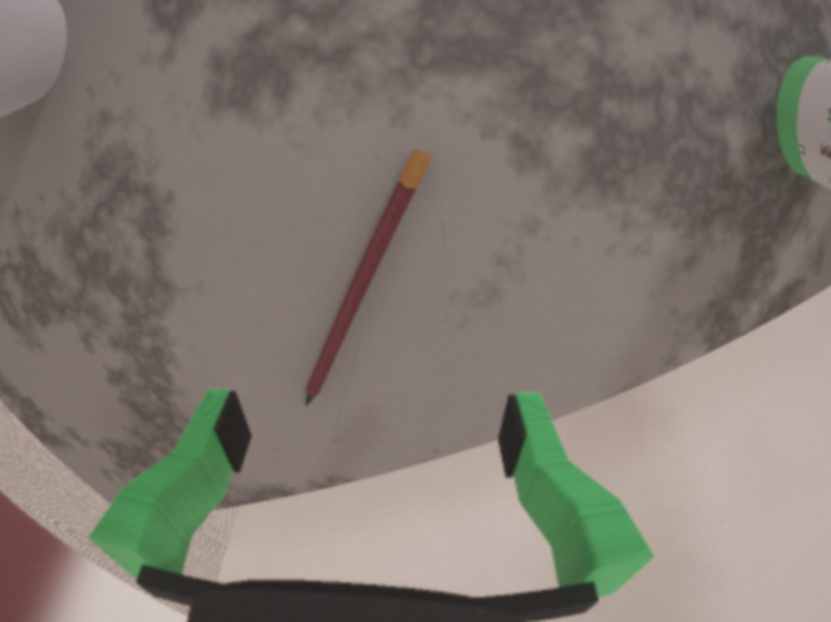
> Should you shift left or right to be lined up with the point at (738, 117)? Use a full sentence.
Relative to the gripper, the point at (738, 117) is on the right.
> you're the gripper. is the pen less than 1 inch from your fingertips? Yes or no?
no
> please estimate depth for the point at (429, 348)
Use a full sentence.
From the lens, the point at (429, 348) is about 8.0 inches away.
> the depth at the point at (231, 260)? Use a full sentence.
The range from the camera to the point at (231, 260) is 7.0 inches.
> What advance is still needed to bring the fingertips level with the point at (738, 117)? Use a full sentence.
Ignoring sideways offset, the point at (738, 117) is ahead of the fingertips along the gripper's pointing direction by 2.8 inches.
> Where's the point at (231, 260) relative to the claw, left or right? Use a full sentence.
Relative to the end effector, the point at (231, 260) falls on the left.
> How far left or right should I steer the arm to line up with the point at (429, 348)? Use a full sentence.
Lining my fingers up with the point at (429, 348) takes a sideways move of 0.9 inches right.
